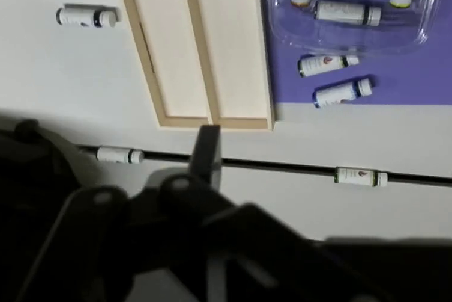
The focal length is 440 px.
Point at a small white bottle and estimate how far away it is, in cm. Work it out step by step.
Location: (340, 94)
Endpoints: (313, 100), (371, 86)
Size in pixels = √((371 - 313)² + (100 - 86)²) = 60 px
Physical size ≈ 7.9 cm
Depth = focal length × physical size / size in pixels = 440 × 7.9 / 60 = 57.9 cm
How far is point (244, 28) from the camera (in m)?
0.587
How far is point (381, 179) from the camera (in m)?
0.669
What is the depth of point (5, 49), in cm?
67.6
